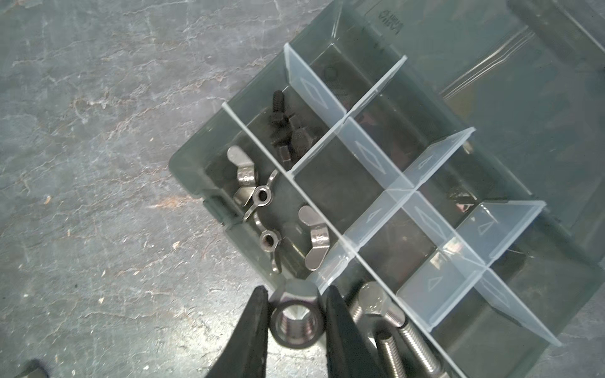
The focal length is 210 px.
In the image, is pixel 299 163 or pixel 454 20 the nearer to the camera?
pixel 299 163

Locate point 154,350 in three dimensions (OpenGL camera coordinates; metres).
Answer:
(-0.140, -0.155, -0.207)

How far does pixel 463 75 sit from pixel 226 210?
0.883ft

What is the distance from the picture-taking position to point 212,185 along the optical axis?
0.214 meters

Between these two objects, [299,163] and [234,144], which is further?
[234,144]

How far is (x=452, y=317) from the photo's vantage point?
0.666 feet

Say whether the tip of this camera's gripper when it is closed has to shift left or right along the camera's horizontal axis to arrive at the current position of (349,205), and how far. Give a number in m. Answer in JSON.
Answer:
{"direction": "right", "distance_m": 0.053}

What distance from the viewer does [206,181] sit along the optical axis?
21.4cm

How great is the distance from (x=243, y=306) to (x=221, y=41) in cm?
25.9

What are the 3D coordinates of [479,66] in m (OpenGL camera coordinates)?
(0.191, 0.112, -0.221)

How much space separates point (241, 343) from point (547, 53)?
14.29 inches

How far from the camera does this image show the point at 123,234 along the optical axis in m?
0.215

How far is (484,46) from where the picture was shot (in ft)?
0.729

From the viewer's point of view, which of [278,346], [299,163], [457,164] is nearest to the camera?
[278,346]

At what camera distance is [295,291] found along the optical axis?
0.084 meters

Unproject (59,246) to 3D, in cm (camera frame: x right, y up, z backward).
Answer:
(-24.2, -6.3, -21.5)

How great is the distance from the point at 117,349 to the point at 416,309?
28.1cm

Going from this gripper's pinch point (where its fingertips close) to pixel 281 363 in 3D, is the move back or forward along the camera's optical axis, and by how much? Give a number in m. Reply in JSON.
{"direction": "back", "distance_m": 0.034}

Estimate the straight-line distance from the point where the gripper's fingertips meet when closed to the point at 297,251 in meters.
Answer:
0.115

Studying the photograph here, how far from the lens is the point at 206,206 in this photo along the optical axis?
169 mm

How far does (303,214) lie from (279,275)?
0.182 ft

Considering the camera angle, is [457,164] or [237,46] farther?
[237,46]

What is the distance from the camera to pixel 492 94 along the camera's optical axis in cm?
21.9

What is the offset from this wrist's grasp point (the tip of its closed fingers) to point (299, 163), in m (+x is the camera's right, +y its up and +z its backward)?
(0.002, 0.063, -0.064)

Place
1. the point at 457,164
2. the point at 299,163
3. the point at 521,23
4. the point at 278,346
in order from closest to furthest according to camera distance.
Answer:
1. the point at 278,346
2. the point at 299,163
3. the point at 457,164
4. the point at 521,23

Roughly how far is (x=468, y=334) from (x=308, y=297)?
21.9 cm

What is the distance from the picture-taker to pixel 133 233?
0.215 meters
